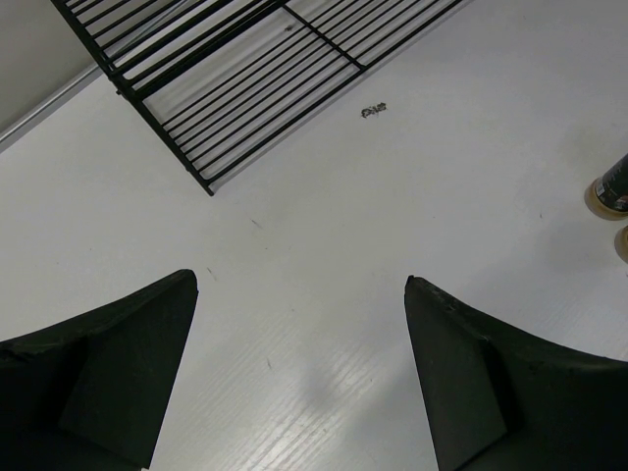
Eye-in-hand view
Looking at this photo, would you say point x=455, y=42 is nearer to the camera than point x=536, y=270?
no
I need to know which of point x=75, y=66 and point x=208, y=111 is farther from the camera.
point x=75, y=66
What's the z-distance of point x=396, y=48 from the camera? Round it. Say it as you would aloud.
forty-four centimetres
Report the depth difference of point x=1, y=287 with respect to point x=221, y=443. Round it. Say it as you would aloud.
nine centimetres
